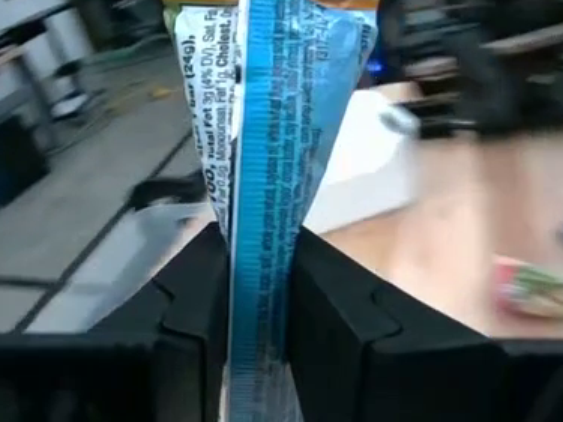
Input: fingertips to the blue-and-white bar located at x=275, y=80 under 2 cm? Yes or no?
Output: no
